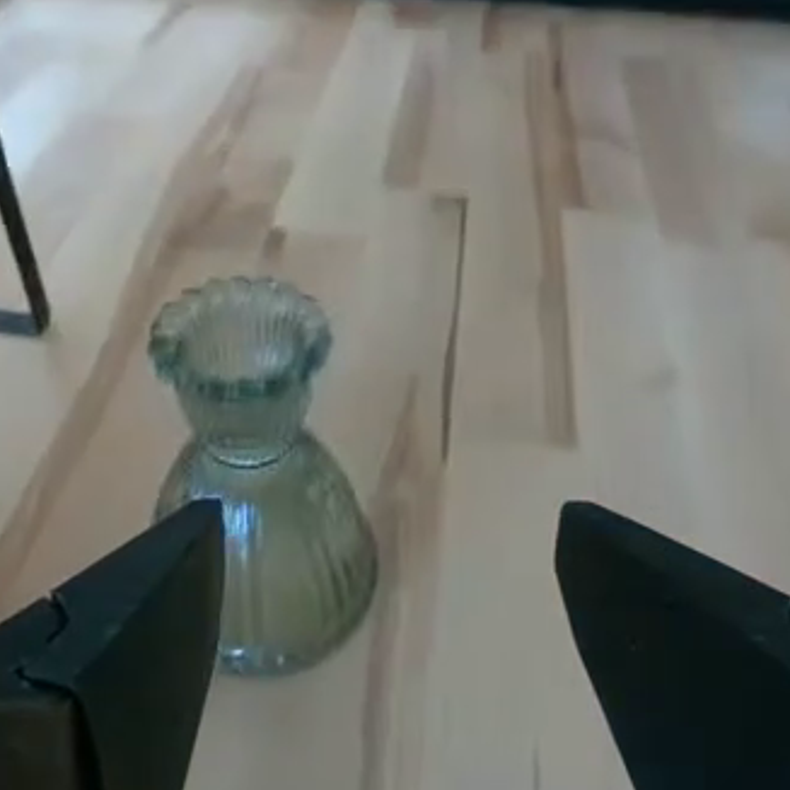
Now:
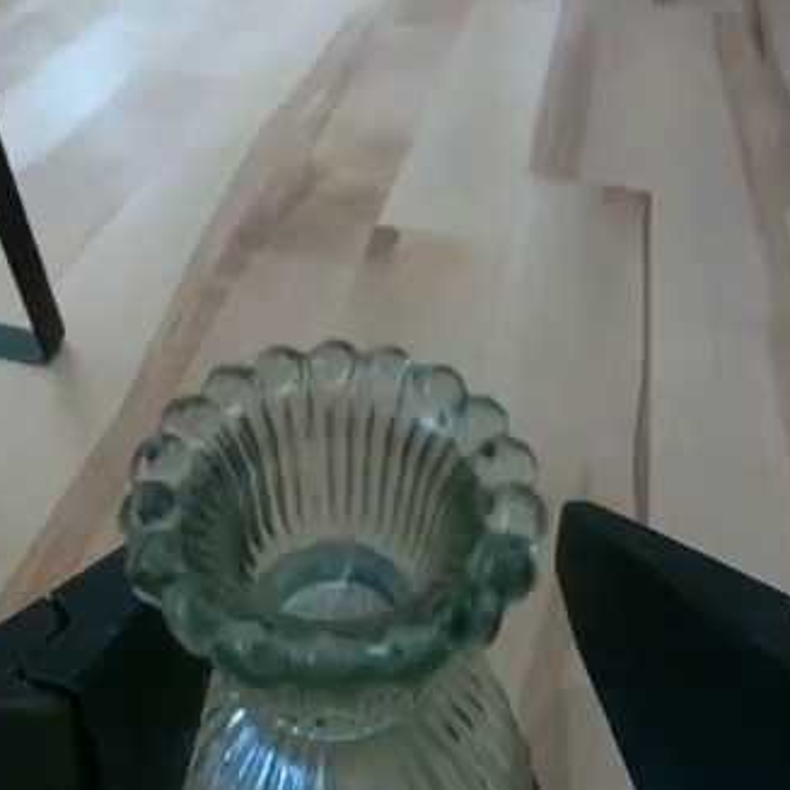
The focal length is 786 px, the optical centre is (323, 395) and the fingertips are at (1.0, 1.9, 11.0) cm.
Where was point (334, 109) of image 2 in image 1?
[235, 142]
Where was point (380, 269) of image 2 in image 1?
[274, 258]
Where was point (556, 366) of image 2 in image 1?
[395, 317]
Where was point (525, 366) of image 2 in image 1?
[372, 319]
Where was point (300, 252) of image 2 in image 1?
[217, 248]
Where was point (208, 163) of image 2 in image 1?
[139, 188]
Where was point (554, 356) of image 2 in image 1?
[394, 311]
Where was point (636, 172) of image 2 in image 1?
[460, 182]
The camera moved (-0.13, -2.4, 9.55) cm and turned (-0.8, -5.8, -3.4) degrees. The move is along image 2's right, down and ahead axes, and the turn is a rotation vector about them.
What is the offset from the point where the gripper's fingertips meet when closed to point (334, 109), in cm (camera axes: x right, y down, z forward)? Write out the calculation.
In image 1: (235, 142)
Lens distortion: small
Without the rotation = (235, 142) rotated by (0.8, 5.8, 3.4) degrees = (330, 129)
Disparity in y = 129 − 109 = 20 px
Pixels from centre = 129 − 395 = -266 px
Depth = (focal length × move down − pixels from centre × move ahead) ÷ disparity = (786 × (-2.4) − (-266) × 9.55) ÷ 20 = (-1886.4 − (-2540.3)) ÷ 20 = 653.9 ÷ 20 = 32.7 cm
Right of the camera = (x − centre x) × depth ÷ focal length = (334 − 323) × 32.7 ÷ 786 = 0.5 cm
Down from the camera = (y − centre y) × depth ÷ focal length = (109 − 395) × 32.7 ÷ 786 = -11.9 cm
From the fingertips = (right, down, depth) − fingertips = (0.5, -11.9, 32.7) − (1.0, 1.9, 11.0) = (-0.5, -13.8, 21.7) cm
Between the fingers? no
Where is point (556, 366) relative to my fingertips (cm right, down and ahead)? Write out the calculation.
In image 1: (395, 317)
Lens distortion: small
Without the rotation = (395, 317) rotated by (0.8, 5.8, 3.4) degrees = (481, 312)
Disparity in x = 481 − 556 = -75 px
Pixels from centre = 481 − 323 = 158 px
Depth = (focal length × move right − pixels from centre × move ahead) ÷ disparity = (786 × (-0.13) − 158 × 9.55) ÷ (-75) = (-102.18 − 1508.9) ÷ (-75) = -1611.08 ÷ (-75) = 21.5 cm
Right of the camera = (x − centre x) × depth ÷ focal length = (556 − 323) × 21.5 ÷ 786 = 6.4 cm
Down from the camera = (y − centre y) × depth ÷ focal length = (366 − 395) × 21.5 ÷ 786 = -0.8 cm
From the fingertips = (right, down, depth) − fingertips = (6.4, -0.8, 21.5) − (1.0, 1.9, 11.0) = (5.4, -2.7, 10.5) cm
Between the fingers? no
